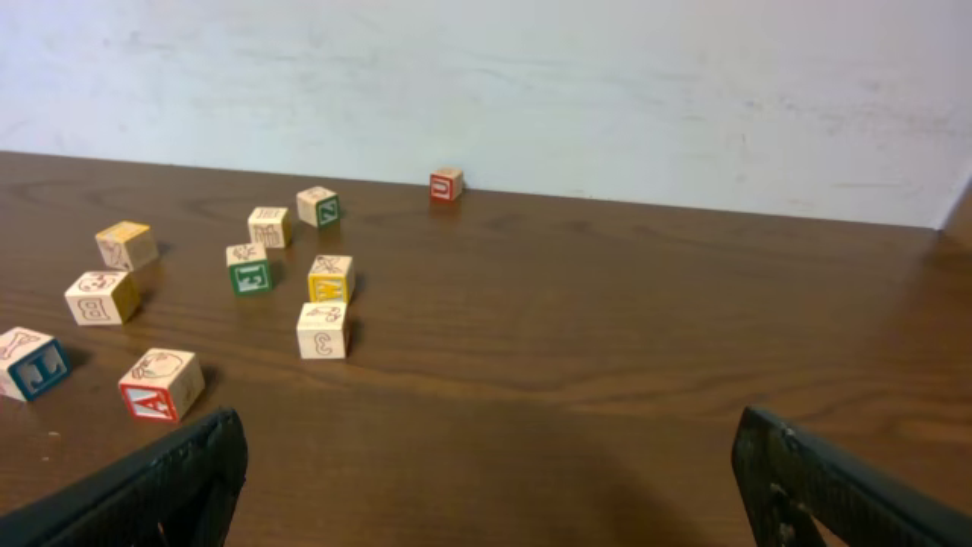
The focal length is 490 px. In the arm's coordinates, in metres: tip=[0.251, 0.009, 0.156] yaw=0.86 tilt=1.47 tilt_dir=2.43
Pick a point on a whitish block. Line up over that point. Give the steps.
Whitish block: pixel (163, 385)
Spot straight below the gripper: below the picture
Error right in the picture ≈ -0.177 m
Error up in the picture ≈ 0.139 m
Picture right, in the arm's axes = (cos(yaw), sin(yaw)) = (cos(0.86), sin(0.86)) = (0.652, 0.758)
Picture up, in the arm's axes = (-sin(yaw), cos(yaw)) = (-0.758, 0.652)
Move = error right × picture right + error up × picture up = -0.177 × (0.652, 0.758) + 0.139 × (-0.758, 0.652) = (-0.221, -0.044) m
Target = tip + move = (0.251, 0.009) + (-0.221, -0.044) = (0.030, -0.035) m
Distance to move = √((-0.221)² + (-0.044)²) = 0.225 m
Lined up before moving (within 0.02 m)? 0.225 ≥ 0.02, so no
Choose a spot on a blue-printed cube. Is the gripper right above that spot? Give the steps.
Blue-printed cube: pixel (35, 366)
Spot straight below the gripper: below the picture
Error right in the picture ≈ -0.267 m
Error up in the picture ≈ 0.158 m
Picture right, in the arm's axes = (cos(yaw), sin(yaw)) = (cos(0.86), sin(0.86)) = (0.652, 0.758)
Picture up, in the arm's axes = (-sin(yaw), cos(yaw)) = (-0.758, 0.652)
Move = error right × picture right + error up × picture up = -0.267 × (0.652, 0.758) + 0.158 × (-0.758, 0.652) = (-0.294, -0.099) m
Target = tip + move = (0.251, 0.009) + (-0.294, -0.099) = (-0.043, -0.090) m
Distance to move = √((-0.294)² + (-0.099)²) = 0.310 m
Lined up (within 0.02 m)? 0.310 ≥ 0.02, so no
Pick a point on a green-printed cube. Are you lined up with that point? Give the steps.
Green-printed cube: pixel (248, 263)
Spot straight below the gripper: below the picture
Error right in the picture ≈ -0.184 m
Error up in the picture ≈ 0.273 m
Picture right, in the arm's axes = (cos(yaw), sin(yaw)) = (cos(0.86), sin(0.86)) = (0.652, 0.758)
Picture up, in the arm's axes = (-sin(yaw), cos(yaw)) = (-0.758, 0.652)
Move = error right × picture right + error up × picture up = -0.184 × (0.652, 0.758) + 0.273 × (-0.758, 0.652) = (-0.327, 0.039) m
Target = tip + move = (0.251, 0.009) + (-0.327, 0.039) = (-0.076, 0.048) m
Distance to move = √((-0.327)² + 0.039²) = 0.329 m
Lined up (within 0.02 m)? 0.329 ≥ 0.02, so no
